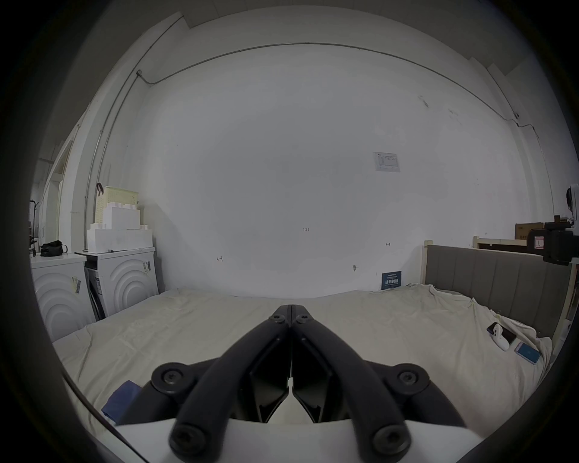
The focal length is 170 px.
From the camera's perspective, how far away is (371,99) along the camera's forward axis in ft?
3.701

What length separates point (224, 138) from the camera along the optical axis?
3.974 feet

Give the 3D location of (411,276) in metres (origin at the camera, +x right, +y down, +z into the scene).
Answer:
(0.964, 0.351, 1.108)

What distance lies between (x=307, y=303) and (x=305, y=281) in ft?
0.639

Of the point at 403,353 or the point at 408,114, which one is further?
the point at 408,114

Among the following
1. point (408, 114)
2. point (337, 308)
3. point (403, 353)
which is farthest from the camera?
point (408, 114)

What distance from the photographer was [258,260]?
46.56 inches

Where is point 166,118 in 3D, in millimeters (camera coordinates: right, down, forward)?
(-1340, -1234, 1259)

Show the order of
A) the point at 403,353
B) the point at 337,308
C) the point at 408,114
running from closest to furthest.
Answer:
the point at 403,353 < the point at 337,308 < the point at 408,114

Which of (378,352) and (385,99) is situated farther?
(385,99)

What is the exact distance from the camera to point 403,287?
1037mm

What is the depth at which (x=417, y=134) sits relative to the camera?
43.14 inches

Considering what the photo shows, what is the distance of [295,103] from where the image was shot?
3.875ft

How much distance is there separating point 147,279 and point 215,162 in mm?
1093

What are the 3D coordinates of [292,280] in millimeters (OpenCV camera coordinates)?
(14, 337, 1165)

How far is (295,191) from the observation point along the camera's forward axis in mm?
1174

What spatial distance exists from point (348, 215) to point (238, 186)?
819 millimetres

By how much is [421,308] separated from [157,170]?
2275 mm

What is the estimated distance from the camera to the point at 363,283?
113.5 centimetres

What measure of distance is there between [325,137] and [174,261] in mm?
1588

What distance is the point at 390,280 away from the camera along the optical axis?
1.121 meters

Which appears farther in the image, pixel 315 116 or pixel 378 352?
pixel 315 116

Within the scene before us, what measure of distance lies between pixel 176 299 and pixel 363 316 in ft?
3.763
